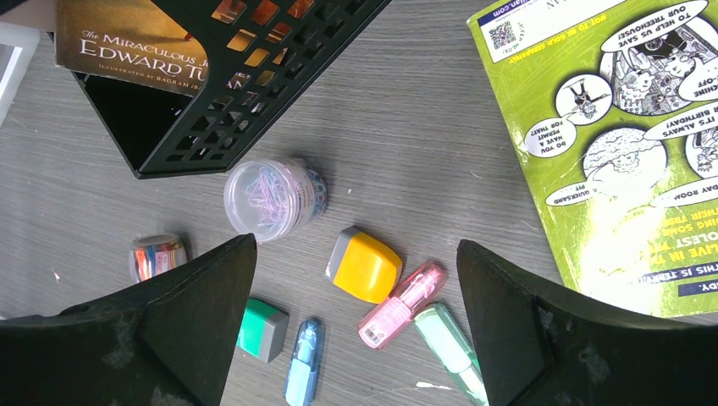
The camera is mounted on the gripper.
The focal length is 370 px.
- What is the Euclidean distance from the gripper fingertips to the yellow eraser at (x=365, y=264)?
1: 12.0 centimeters
2: 22.3 centimeters
- 1
- What is the Euclidean distance from the gripper fingertips to the green eraser at (x=262, y=330)?
1: 20.9 centimeters
2: 32.1 centimeters
3: 49.3 centimeters
4: 75.8 centimeters
- 1
